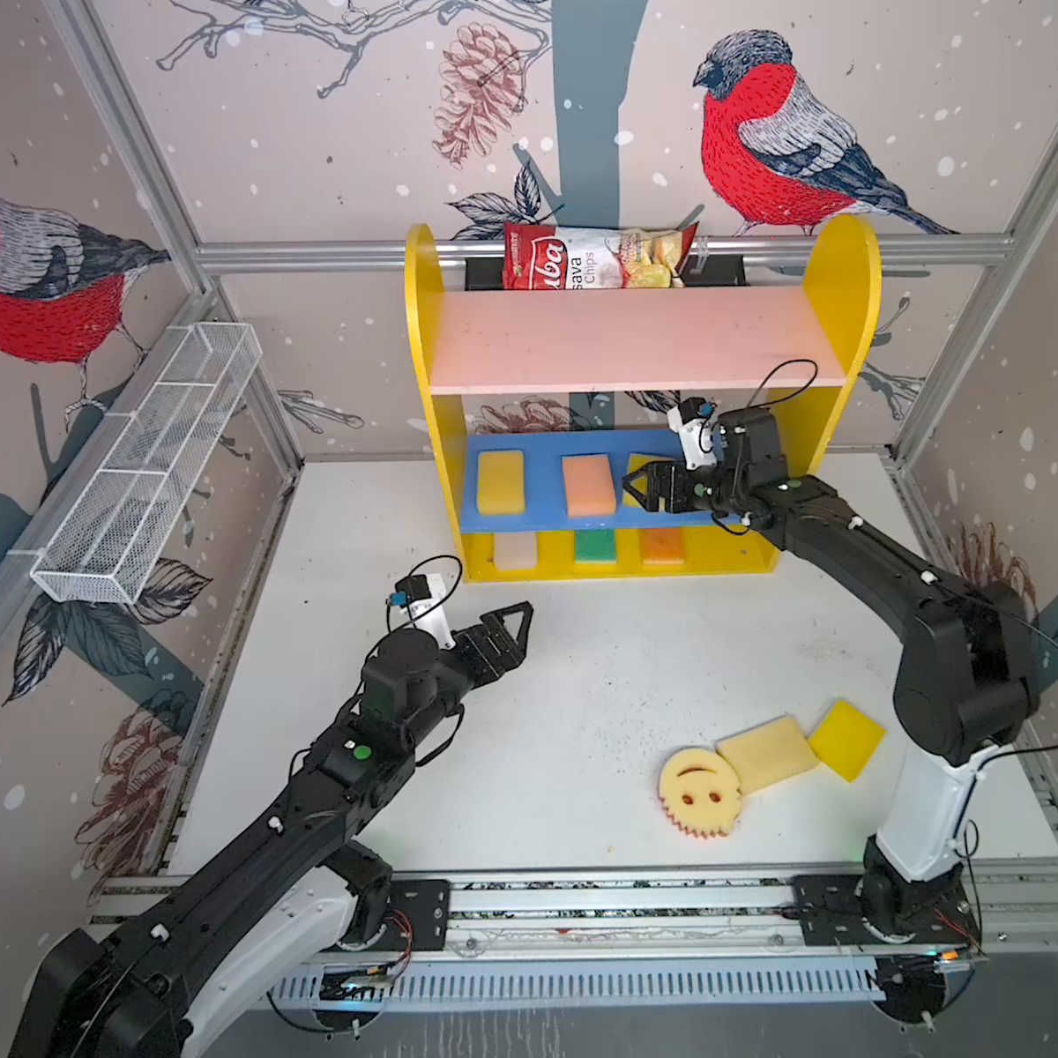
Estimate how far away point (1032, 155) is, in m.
0.86
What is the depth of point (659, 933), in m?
0.74
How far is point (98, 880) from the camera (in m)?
0.77
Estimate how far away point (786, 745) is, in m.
0.86
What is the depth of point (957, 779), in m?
0.55
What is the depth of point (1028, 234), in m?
0.91
